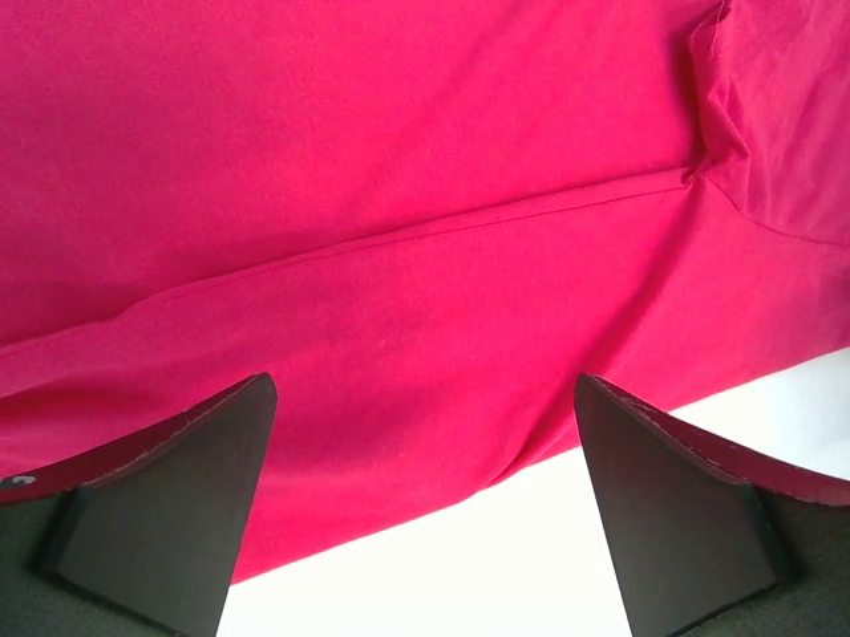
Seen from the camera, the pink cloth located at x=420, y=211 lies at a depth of 8.4 inches.
